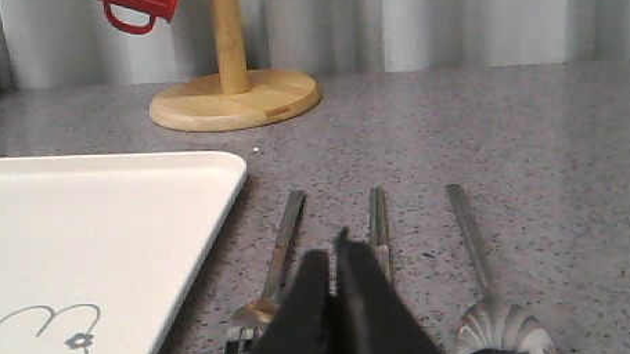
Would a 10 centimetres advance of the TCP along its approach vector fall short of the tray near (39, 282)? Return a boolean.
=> true
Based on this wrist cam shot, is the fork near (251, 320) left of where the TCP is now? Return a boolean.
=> true
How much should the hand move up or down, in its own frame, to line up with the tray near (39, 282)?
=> Go 12.9 centimetres down.
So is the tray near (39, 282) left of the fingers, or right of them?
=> Looks like left.
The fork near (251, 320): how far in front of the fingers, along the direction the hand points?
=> Still 12.9 centimetres.
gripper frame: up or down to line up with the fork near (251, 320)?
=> You'd move down.
